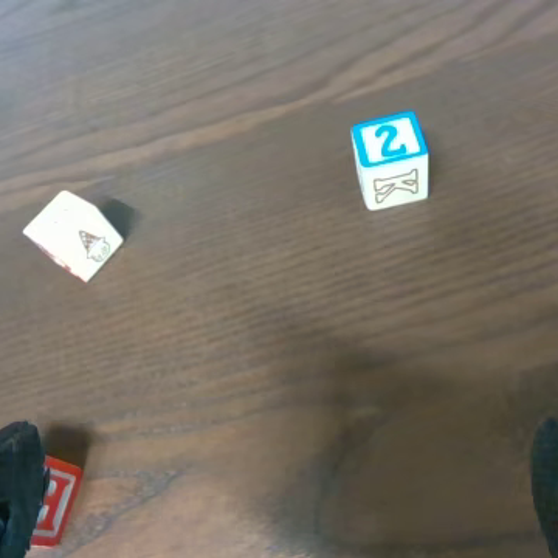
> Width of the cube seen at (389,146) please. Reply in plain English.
About 1.2 inches, judging by the image.
